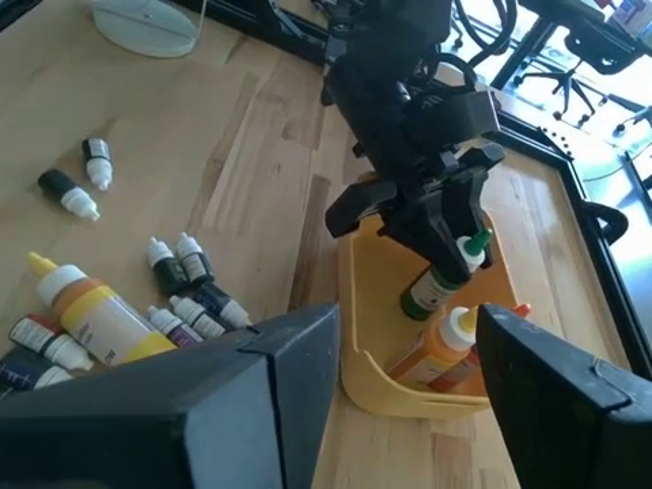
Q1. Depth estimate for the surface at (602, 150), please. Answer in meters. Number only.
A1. 2.95

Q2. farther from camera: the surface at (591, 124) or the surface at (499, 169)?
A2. surface at (591, 124)

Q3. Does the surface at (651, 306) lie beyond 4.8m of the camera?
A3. no

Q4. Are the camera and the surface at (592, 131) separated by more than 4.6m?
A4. no

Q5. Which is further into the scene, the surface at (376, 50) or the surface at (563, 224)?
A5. surface at (563, 224)

